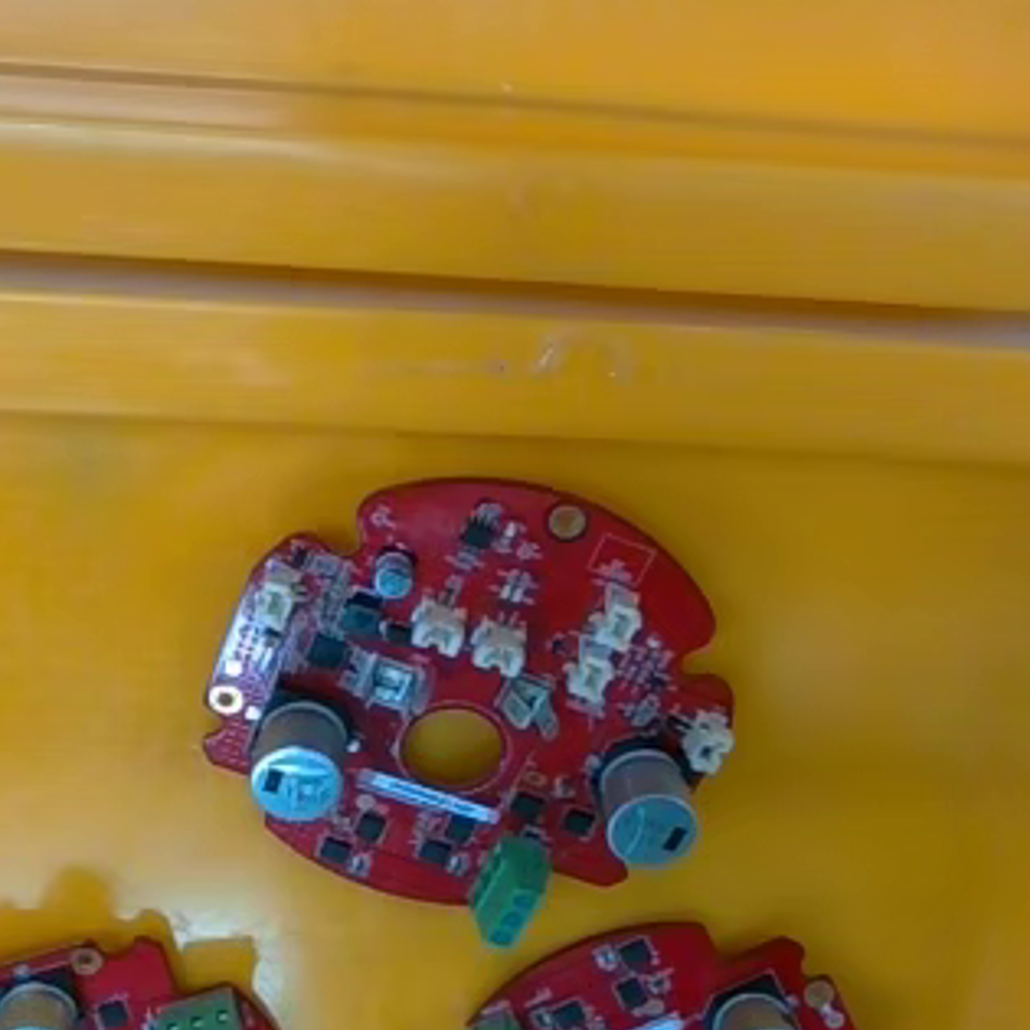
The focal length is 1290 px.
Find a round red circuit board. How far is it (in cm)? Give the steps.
Position in the image: (586, 635)
Endpoints: (210, 691), (727, 691)
Apparent span = 727 - 210 = 517 px
Physical span ~ 9.3 cm
Depth = focal length * physical span / apparent span = 1290 * 9.3 / 517 = 23.2 cm
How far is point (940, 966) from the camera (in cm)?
27.0
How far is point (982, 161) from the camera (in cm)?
20.9
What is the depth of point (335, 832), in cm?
24.7
